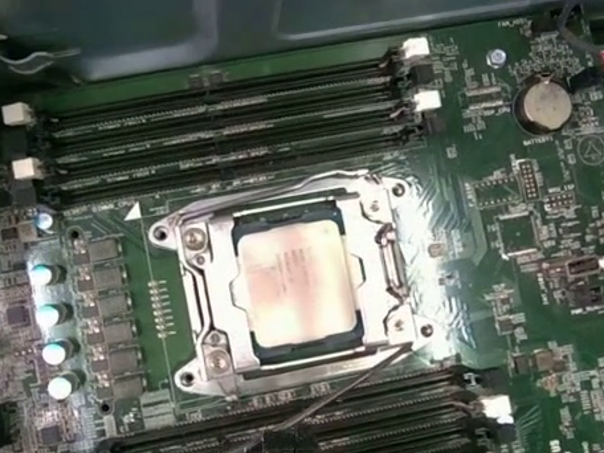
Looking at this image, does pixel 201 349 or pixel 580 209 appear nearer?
pixel 201 349

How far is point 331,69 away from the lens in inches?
8.24

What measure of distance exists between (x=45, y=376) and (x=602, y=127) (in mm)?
243

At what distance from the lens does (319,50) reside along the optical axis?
21.3 centimetres

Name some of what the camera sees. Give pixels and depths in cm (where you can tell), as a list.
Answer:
- thin wire lever (323, 400)
- cpu cover (368, 207): 20.4 cm
- small capacitors (49, 315): 18.0 cm

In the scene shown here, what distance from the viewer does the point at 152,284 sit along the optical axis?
19.4cm

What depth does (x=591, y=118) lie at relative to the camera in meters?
0.23

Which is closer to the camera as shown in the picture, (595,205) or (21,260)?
(21,260)

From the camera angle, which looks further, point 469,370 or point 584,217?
point 584,217

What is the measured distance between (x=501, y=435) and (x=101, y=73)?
200 millimetres

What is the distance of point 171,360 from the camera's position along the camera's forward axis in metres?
0.19

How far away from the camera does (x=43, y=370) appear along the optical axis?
185 millimetres

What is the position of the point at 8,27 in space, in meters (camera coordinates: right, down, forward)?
(-0.092, -0.062, 0.159)

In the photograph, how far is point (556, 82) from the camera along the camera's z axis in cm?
22.0

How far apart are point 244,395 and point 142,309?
0.165 feet

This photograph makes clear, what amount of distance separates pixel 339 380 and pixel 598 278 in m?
0.11

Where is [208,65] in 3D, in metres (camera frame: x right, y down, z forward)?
(-0.037, -0.063, 0.207)

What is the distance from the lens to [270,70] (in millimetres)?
210
